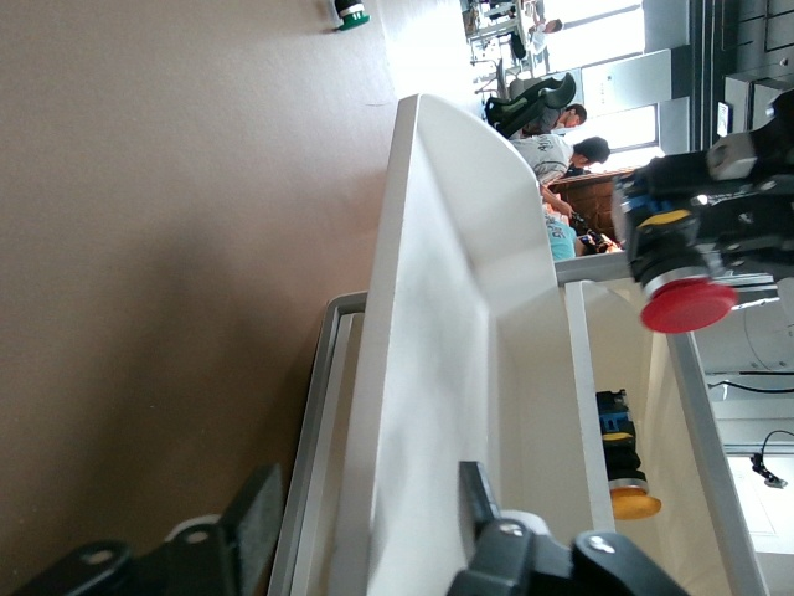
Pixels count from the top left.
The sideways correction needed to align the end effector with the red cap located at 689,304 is 165 mm to the right.
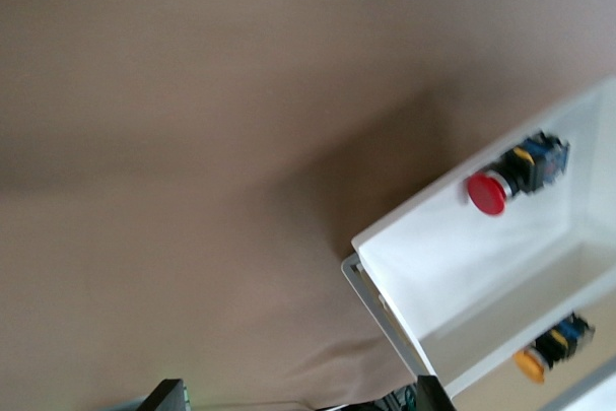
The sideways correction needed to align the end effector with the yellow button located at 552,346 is 240 mm to the right.
